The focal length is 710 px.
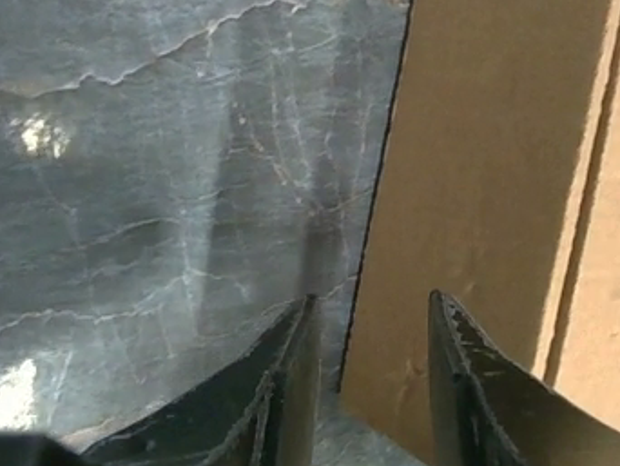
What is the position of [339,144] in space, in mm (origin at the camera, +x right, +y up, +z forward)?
(8, 23, 185)

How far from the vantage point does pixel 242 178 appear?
0.170 metres

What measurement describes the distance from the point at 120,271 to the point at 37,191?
0.025m

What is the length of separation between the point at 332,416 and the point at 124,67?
114 millimetres

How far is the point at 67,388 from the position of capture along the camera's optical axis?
156 millimetres

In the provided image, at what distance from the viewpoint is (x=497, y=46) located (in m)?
0.162

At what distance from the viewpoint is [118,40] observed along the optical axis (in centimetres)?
14.4

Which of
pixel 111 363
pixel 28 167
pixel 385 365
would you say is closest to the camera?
pixel 28 167

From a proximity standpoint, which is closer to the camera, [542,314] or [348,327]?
[542,314]

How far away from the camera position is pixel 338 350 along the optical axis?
20.3cm

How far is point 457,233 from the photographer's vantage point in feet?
0.558

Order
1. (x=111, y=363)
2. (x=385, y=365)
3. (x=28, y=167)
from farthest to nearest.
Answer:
(x=385, y=365), (x=111, y=363), (x=28, y=167)

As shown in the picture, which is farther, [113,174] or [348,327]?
[348,327]

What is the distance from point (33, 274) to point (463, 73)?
0.106 metres

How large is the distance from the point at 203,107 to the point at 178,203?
2.2 cm

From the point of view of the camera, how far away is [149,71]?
15.0cm

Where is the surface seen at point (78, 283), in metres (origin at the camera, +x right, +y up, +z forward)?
(-0.047, -0.010, 0.152)

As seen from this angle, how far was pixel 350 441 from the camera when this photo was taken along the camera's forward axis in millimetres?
215

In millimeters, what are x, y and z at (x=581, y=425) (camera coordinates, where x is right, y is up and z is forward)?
(31, -22, 78)

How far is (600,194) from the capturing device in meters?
0.150

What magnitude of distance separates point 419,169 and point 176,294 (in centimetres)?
6.8

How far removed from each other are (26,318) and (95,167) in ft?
0.107
